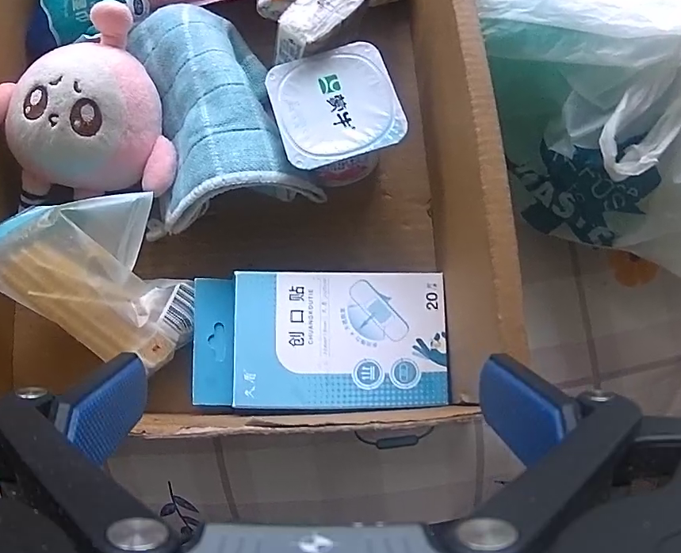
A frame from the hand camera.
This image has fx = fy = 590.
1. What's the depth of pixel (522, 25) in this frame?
Judging by eye, pixel (522, 25) is 9.7 in from the camera.
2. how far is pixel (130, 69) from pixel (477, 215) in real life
The segment joining pixel (477, 215) and pixel (130, 69) has a length of 8.1 in.
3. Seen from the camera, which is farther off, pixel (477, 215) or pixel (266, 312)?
Of the two, pixel (477, 215) and pixel (266, 312), the farther is pixel (266, 312).
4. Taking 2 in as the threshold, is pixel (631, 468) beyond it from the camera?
yes
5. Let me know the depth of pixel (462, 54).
The distance from the camera to pixel (462, 54) is 9.3 in.
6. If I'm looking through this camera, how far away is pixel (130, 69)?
Pixel (130, 69) lies at roughly 11.8 in from the camera.
